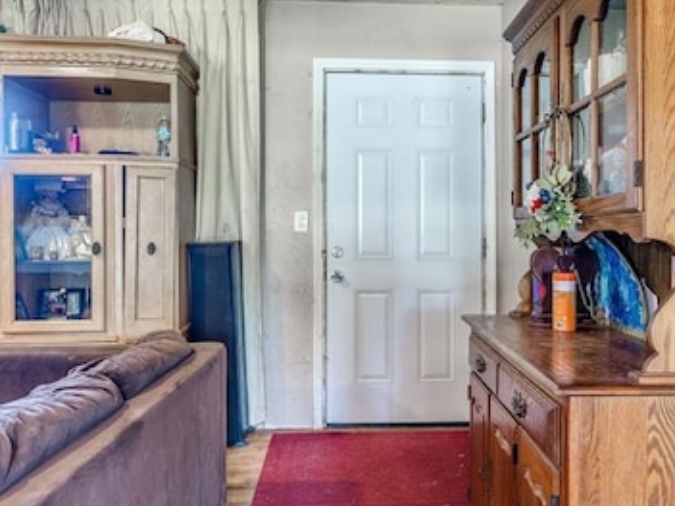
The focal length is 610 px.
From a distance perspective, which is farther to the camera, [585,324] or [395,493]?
[395,493]

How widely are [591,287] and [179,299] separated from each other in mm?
1982

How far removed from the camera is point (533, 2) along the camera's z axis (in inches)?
74.3

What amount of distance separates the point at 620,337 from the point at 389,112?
2.13m

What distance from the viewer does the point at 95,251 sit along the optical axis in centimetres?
301

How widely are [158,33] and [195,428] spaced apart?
2.09 m

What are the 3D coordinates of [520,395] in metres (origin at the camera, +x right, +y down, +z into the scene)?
(0.44, 0.35, 1.46)

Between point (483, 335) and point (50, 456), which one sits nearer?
point (50, 456)

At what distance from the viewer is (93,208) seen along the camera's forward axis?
3.00m

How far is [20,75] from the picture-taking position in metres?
3.02

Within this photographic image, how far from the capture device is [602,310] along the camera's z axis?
1.98m

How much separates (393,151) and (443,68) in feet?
1.80

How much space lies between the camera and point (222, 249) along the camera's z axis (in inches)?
127

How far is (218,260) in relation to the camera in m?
3.22

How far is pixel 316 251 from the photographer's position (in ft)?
11.5

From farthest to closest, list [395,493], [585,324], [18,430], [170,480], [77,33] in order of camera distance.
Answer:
1. [77,33]
2. [395,493]
3. [585,324]
4. [170,480]
5. [18,430]

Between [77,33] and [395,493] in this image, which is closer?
[395,493]

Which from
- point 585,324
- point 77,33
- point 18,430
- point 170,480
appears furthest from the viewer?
point 77,33

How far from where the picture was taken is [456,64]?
3.51 metres

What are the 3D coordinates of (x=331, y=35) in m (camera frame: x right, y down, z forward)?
(-0.03, -1.23, 3.51)

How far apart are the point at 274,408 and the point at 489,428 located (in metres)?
1.94

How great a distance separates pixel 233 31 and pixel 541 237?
2212 millimetres

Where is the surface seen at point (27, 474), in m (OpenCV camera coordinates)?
(-0.54, 0.38, 1.07)
